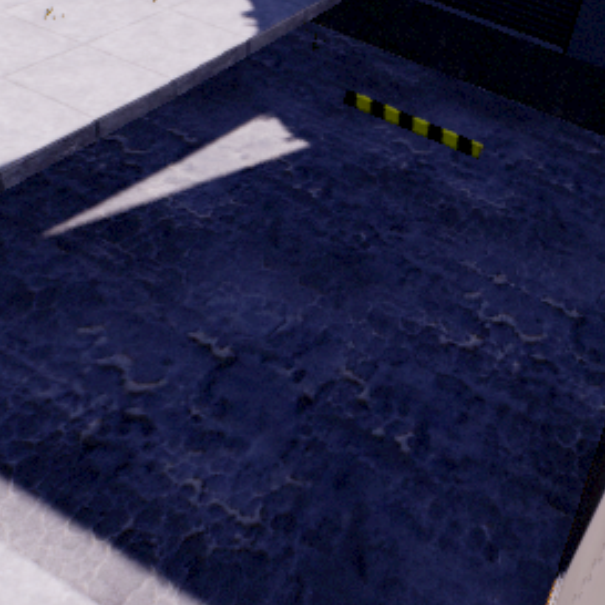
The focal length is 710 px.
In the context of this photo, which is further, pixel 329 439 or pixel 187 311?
pixel 187 311

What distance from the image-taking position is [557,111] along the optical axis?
9912 mm

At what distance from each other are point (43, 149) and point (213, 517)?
156 inches

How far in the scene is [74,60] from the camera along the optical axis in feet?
27.8

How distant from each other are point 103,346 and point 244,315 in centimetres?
117

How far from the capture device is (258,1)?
10141mm

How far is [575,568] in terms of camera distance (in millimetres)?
3214

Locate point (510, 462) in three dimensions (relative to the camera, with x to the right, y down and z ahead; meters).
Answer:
(1.72, 1.28, 5.78)

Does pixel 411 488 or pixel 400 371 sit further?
pixel 400 371

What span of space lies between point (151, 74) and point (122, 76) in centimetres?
30

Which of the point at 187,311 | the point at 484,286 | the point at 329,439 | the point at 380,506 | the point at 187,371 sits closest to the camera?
the point at 380,506

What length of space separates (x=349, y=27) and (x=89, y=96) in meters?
4.92

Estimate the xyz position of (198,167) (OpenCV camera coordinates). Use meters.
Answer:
(-1.13, -1.61, 8.55)

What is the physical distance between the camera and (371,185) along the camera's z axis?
8627 mm

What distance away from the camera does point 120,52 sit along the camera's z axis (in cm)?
872

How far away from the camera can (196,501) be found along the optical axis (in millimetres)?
5446

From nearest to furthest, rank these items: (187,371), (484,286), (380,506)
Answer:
(380,506), (187,371), (484,286)

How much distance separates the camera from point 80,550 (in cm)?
517

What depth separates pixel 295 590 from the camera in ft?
16.4

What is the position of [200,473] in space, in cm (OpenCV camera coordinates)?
(-65, 117, 561)

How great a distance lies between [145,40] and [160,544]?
6150 millimetres

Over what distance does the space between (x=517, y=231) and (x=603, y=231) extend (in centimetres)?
122

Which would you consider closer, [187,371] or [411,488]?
[411,488]
